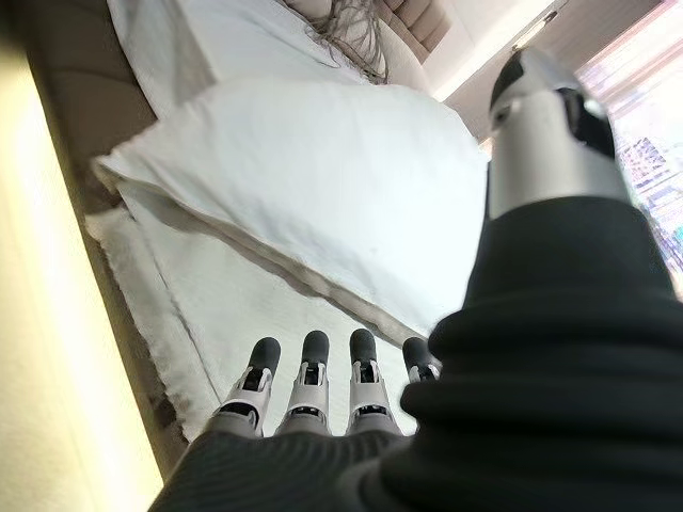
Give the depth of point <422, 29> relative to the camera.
188.7cm
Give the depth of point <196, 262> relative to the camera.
45.5cm
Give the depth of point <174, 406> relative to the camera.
41.7cm
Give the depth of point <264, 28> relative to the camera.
81.0cm
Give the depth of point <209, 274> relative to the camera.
45.2cm
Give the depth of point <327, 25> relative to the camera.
115.6cm
